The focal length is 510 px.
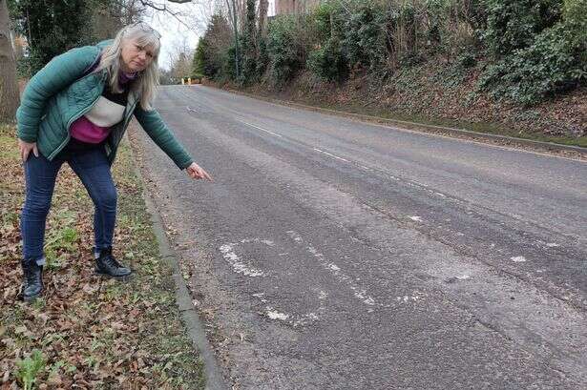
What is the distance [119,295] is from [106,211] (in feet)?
2.24

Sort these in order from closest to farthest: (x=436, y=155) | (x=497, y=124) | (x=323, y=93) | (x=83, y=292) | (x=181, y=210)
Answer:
(x=83, y=292) < (x=181, y=210) < (x=436, y=155) < (x=497, y=124) < (x=323, y=93)

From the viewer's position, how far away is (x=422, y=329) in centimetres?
371

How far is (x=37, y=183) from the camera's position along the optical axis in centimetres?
368

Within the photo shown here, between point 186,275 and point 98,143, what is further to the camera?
point 186,275

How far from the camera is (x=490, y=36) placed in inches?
629

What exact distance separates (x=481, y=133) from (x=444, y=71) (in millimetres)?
5539

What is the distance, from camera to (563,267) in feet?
15.6

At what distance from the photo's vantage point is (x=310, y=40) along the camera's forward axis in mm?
29984

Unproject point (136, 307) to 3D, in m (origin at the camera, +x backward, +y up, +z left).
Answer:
(-3.93, -0.87, 1.21)

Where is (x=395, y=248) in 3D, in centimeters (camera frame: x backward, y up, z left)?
(-538, -56, -108)

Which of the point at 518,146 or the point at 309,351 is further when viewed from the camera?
the point at 518,146

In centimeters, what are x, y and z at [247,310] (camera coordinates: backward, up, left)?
(-411, -93, 37)

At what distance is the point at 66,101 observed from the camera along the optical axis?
3.45 meters

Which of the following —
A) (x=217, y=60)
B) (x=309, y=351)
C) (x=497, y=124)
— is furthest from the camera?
(x=217, y=60)

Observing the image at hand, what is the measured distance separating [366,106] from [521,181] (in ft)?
47.2

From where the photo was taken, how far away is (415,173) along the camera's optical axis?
9.23 m

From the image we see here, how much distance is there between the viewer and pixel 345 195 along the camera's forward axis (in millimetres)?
7637

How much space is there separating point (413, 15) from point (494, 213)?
52.1 ft

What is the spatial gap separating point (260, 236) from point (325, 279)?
1457mm

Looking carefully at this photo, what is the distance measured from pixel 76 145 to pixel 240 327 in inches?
71.1

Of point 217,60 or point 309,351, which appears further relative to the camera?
point 217,60

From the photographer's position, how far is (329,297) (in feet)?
14.0
